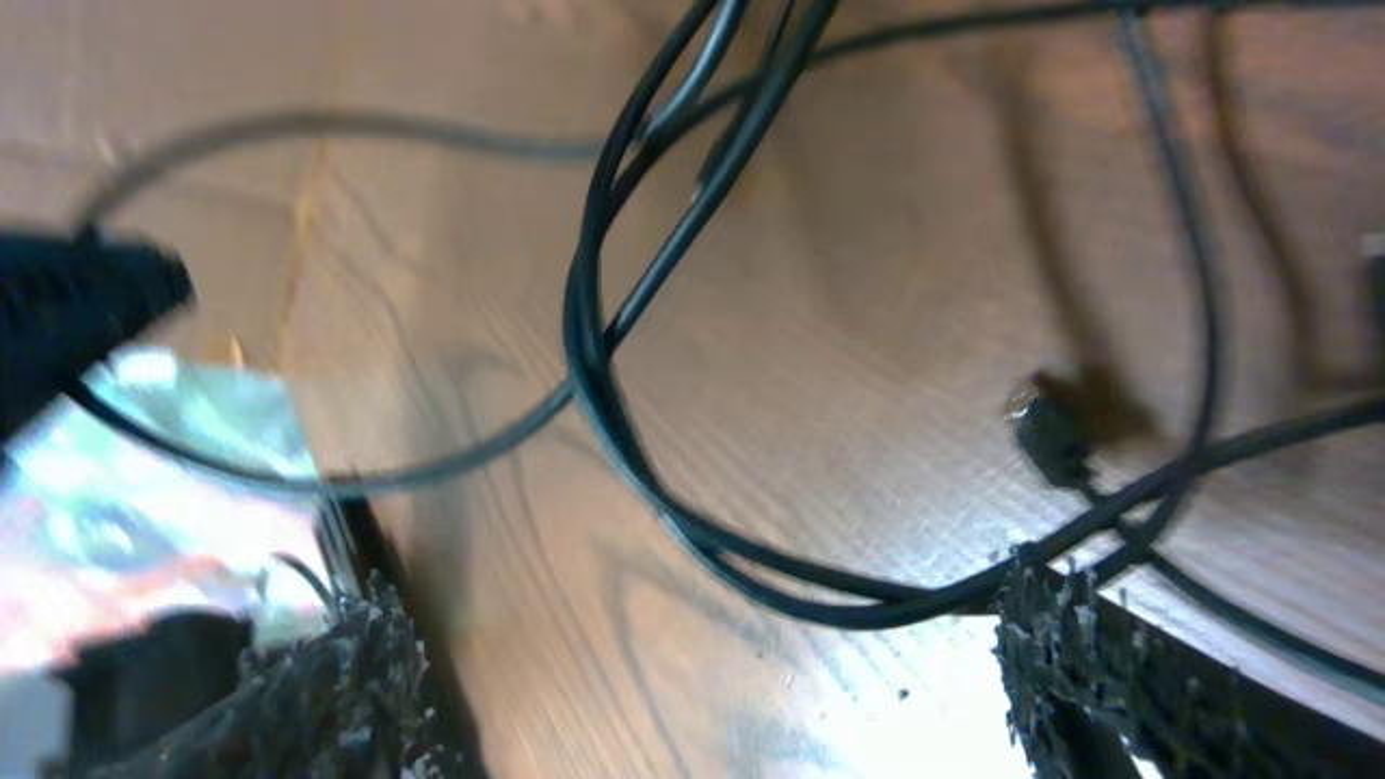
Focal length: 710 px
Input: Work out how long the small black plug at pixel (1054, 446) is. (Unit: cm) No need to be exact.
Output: 3
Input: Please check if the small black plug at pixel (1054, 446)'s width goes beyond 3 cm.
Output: No.
